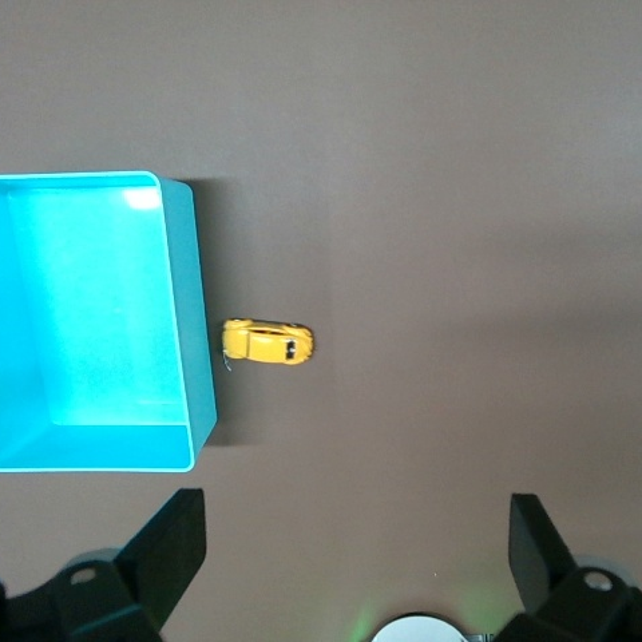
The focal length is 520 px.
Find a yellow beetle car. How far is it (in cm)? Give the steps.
Pixel: (268, 344)
Edges: (223, 337), (313, 347)
Size in pixels = √((313 − 223)² + (347 − 337)²) = 91 px
Physical size ≈ 10.7 cm
Distance = focal length × physical size ÷ size in pixels = 520 × 10.7 ÷ 91 = 61.1 cm
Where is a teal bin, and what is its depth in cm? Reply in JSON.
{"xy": [94, 308], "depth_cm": 63.4}
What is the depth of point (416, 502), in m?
0.684
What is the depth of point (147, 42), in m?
0.560
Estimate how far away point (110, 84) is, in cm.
57.1
